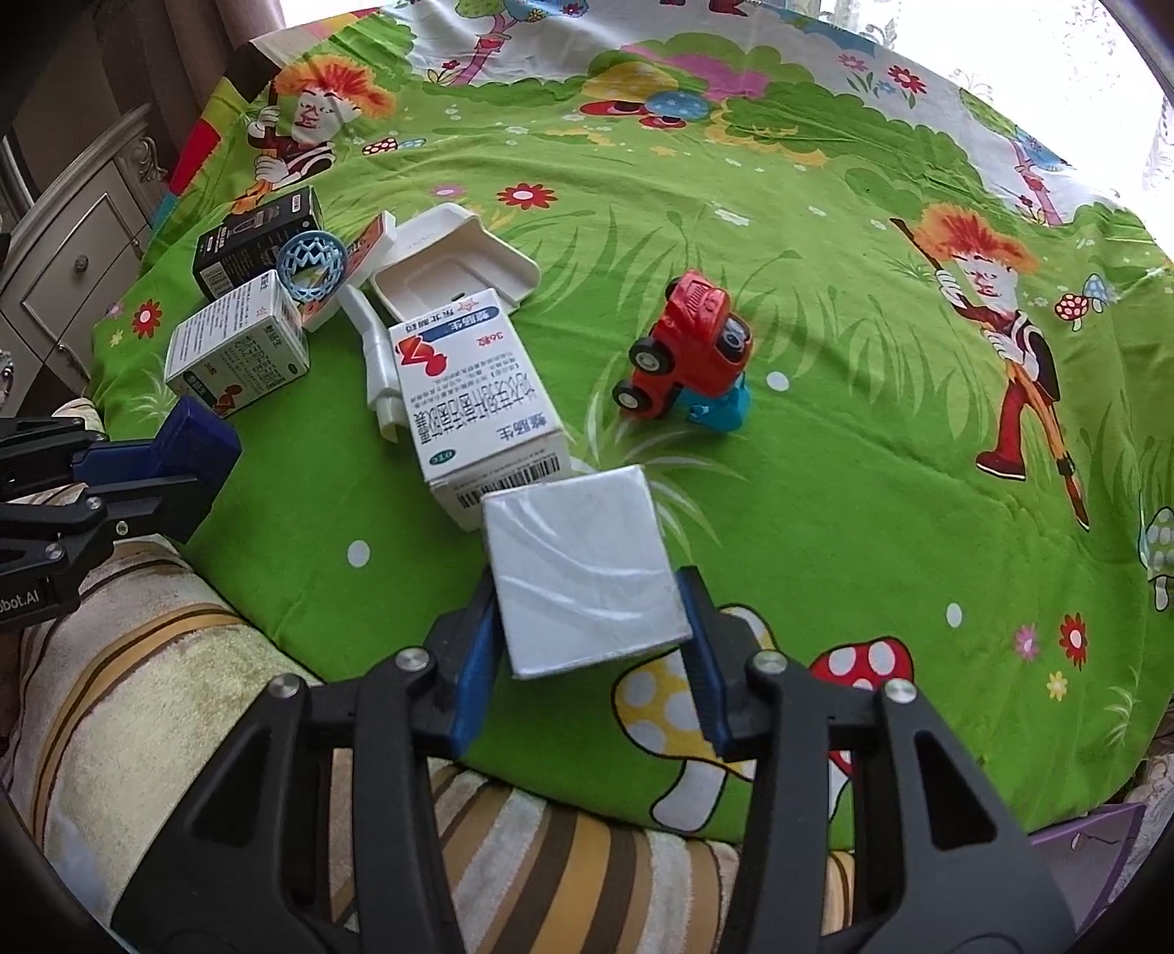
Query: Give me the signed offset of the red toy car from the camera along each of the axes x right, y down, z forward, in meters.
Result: [0.027, -0.032, 0.128]
